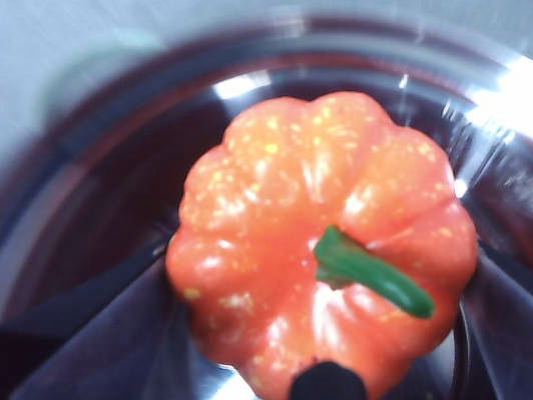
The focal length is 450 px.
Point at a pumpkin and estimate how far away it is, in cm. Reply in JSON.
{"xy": [323, 235], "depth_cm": 9.6}
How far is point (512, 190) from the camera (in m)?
0.180
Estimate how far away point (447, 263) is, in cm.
10.2
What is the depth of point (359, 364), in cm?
9.5
